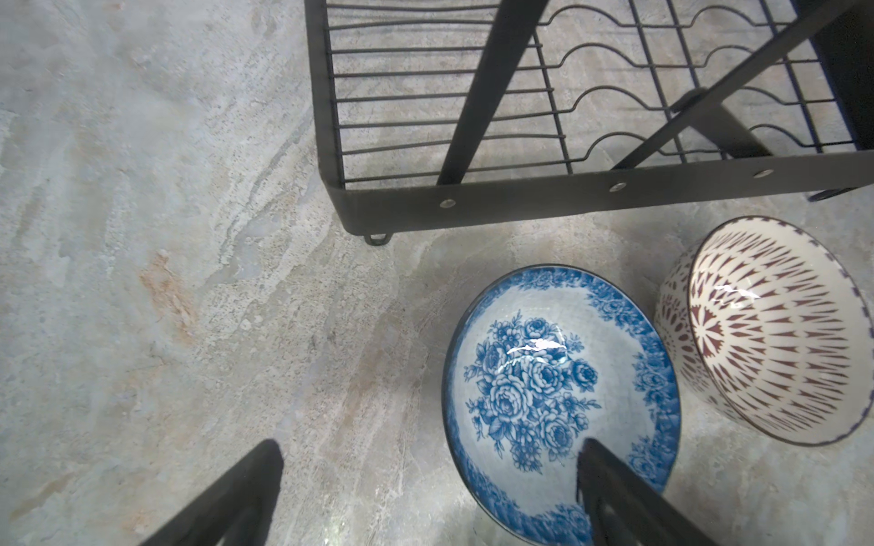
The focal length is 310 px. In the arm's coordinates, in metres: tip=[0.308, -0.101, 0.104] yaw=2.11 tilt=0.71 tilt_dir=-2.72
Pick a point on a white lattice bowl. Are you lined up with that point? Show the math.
White lattice bowl: pixel (763, 319)
Spot straight below the gripper: (411, 409)
Gap right in the image ≈ 0.235 m
Gap up in the image ≈ 0.050 m
Image right, in the arm's axes = (cos(yaw), sin(yaw)) = (cos(2.11), sin(2.11)) = (-0.513, 0.858)
Image up, in the arm's axes = (-sin(yaw), cos(yaw)) = (-0.858, -0.513)
Move = gap right * image right + gap up * image up = 0.235 * (-0.513, 0.858) + 0.050 * (-0.858, -0.513) = (-0.163, 0.176) m
Target = tip + move = (0.308, -0.101) + (-0.163, 0.176) = (0.145, 0.075) m
Distance to move = sqrt((-0.163)^2 + 0.176^2) = 0.240 m
Lined up (within 0.02 m)? 0.240 >= 0.02, so no
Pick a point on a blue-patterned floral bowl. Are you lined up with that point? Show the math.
Blue-patterned floral bowl: pixel (560, 372)
Spot straight below the gripper: (411, 409)
Gap right in the image ≈ 0.088 m
Gap up in the image ≈ 0.019 m
Image right, in the arm's axes = (cos(yaw), sin(yaw)) = (cos(2.11), sin(2.11)) = (-0.513, 0.858)
Image up, in the arm's axes = (-sin(yaw), cos(yaw)) = (-0.858, -0.513)
Move = gap right * image right + gap up * image up = 0.088 * (-0.513, 0.858) + 0.019 * (-0.858, -0.513) = (-0.061, 0.066) m
Target = tip + move = (0.308, -0.101) + (-0.061, 0.066) = (0.247, -0.035) m
Distance to move = sqrt((-0.061)^2 + 0.066^2) = 0.090 m
Lined up (within 0.02 m)? 0.090 >= 0.02, so no
